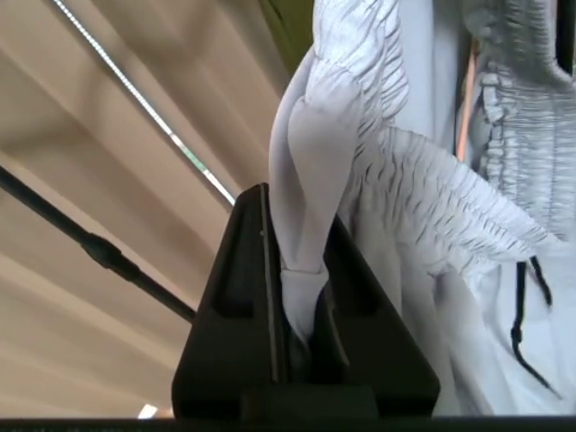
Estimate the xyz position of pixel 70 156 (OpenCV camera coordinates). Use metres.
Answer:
(-0.390, -0.106, 0.664)

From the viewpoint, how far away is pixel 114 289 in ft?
2.991

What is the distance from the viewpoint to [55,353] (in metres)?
0.950

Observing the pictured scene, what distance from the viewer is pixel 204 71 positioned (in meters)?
0.695

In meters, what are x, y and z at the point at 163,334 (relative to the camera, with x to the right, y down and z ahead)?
(-0.353, 0.333, 1.073)

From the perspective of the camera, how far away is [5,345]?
0.866 metres

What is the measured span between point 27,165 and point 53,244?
0.207 meters

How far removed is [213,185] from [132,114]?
0.228 m

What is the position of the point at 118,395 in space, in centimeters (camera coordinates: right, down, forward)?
(-52.8, 55.5, 116.2)

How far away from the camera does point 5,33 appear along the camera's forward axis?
521mm

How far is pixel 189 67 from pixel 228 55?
7.7cm

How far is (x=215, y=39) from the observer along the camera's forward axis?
2.205 feet

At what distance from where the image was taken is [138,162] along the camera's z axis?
740 millimetres

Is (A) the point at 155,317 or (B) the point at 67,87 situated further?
(A) the point at 155,317

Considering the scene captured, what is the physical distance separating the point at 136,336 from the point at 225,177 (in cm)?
54.7

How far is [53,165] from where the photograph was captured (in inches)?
25.71

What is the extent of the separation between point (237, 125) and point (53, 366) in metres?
0.798

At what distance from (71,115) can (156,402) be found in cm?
102.5

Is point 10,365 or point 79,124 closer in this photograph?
point 79,124

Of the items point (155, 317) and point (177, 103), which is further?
point (155, 317)

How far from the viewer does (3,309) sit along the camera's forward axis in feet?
2.658
